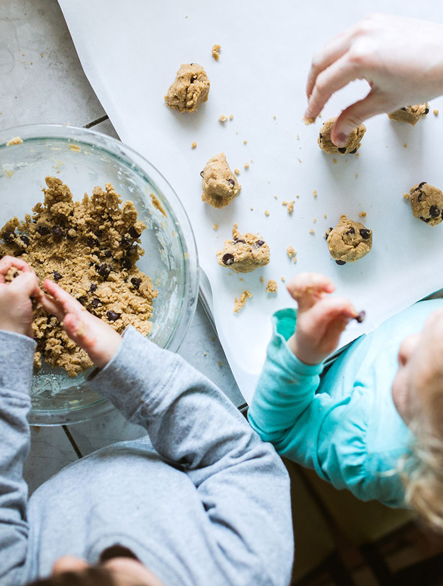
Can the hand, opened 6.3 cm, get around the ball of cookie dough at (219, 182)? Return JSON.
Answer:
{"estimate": true}
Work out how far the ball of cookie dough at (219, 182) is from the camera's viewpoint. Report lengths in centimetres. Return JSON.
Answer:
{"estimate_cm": 62.3}
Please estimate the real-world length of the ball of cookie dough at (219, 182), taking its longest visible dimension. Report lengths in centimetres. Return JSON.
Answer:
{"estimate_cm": 4.6}
